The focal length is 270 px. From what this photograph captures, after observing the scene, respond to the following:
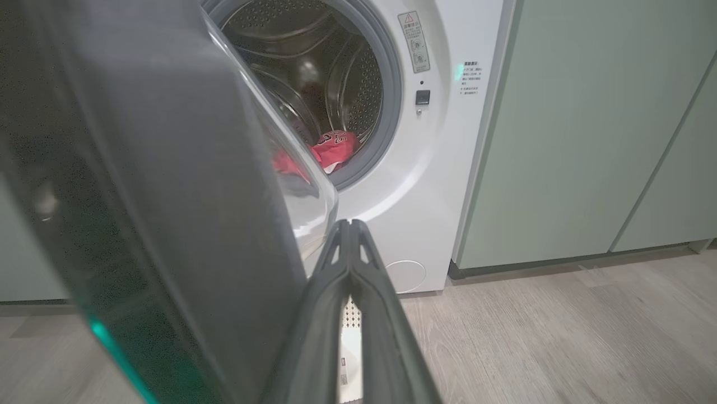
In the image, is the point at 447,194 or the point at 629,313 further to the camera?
the point at 629,313

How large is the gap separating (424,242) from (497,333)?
287mm

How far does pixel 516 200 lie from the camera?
58.1 centimetres

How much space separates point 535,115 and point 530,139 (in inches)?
1.73

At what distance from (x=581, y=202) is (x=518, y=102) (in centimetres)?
32.2

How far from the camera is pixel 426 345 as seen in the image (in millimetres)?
619

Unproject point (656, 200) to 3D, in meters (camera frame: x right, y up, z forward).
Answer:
(0.732, 0.030, 0.638)

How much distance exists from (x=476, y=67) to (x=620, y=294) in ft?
2.48

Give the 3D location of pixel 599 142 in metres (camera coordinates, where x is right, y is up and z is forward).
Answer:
(0.476, 0.140, 0.527)

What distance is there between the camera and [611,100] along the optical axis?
18.90 inches

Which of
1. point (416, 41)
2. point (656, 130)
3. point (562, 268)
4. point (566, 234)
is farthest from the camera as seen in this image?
point (562, 268)

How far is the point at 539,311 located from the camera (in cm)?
68.5

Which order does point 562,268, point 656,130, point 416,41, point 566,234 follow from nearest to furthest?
point 416,41
point 656,130
point 566,234
point 562,268

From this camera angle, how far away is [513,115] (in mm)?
477

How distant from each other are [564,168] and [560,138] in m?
0.07

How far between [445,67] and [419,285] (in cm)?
49.0

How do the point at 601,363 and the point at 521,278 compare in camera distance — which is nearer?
the point at 601,363

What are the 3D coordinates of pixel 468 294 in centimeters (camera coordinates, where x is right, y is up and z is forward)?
(29.7, -22.0, 73.9)

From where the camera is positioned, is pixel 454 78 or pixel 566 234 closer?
pixel 454 78

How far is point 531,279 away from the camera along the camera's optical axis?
2.542ft

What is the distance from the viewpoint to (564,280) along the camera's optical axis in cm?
76.5

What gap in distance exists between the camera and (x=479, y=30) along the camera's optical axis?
0.38m

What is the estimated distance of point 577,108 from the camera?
481 mm
